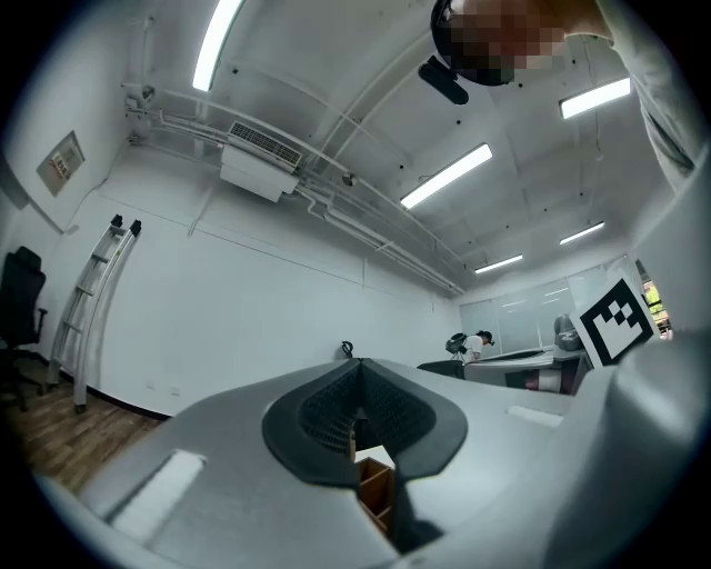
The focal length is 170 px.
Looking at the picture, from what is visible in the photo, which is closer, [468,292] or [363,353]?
[363,353]

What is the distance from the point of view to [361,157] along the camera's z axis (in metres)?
4.111

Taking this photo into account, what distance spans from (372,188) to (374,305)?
3.540m

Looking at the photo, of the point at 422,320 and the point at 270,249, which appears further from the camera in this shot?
the point at 422,320

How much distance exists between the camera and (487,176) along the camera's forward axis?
413.7 cm

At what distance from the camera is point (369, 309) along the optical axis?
5.367 metres

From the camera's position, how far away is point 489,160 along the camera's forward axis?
142.61 inches

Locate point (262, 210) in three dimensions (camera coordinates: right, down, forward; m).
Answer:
(-2.691, -2.023, 4.142)

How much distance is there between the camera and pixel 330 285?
478.3 cm

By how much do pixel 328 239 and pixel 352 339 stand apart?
3.161 metres

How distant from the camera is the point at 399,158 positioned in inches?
160.53

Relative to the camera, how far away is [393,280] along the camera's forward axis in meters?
6.551

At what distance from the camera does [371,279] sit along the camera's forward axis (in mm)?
5845

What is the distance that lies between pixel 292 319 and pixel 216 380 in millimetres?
2147

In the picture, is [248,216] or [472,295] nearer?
[248,216]

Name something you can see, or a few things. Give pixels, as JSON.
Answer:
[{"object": "container", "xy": [376, 489]}]

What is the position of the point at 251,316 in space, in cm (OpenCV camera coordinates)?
(-235.8, 74.3, 331.1)

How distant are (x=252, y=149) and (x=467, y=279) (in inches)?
432.99
